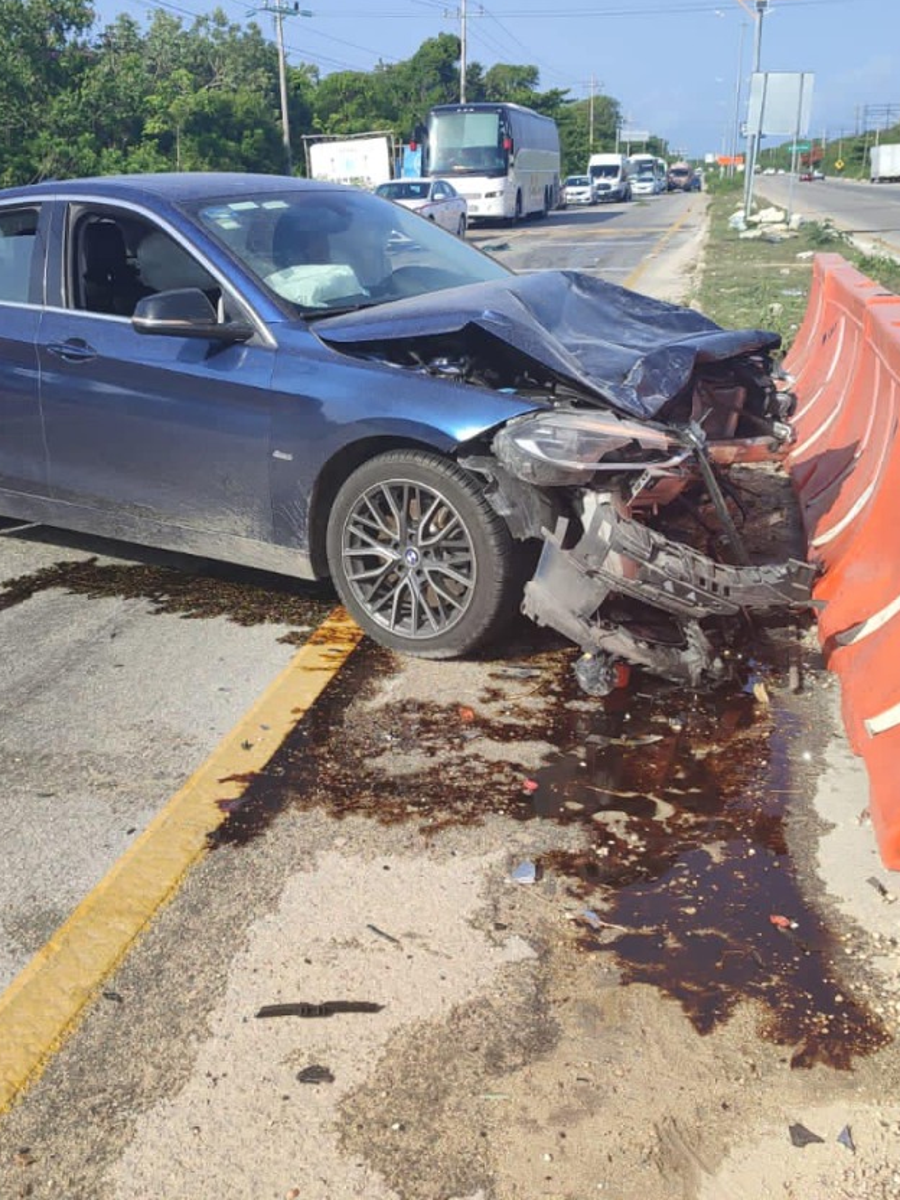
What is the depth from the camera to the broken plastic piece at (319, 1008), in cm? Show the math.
Edge pixels: (256, 1012), (383, 1006)
Actual size across the view ≈ 28.0 cm
Size in pixels = √((383 − 256)² + (1012 − 1006)²) = 127 px
Focal length ≈ 1370 px
Distance = focal length × actual size / size in pixels = 1370 × 28.0 / 127 = 302.0 cm
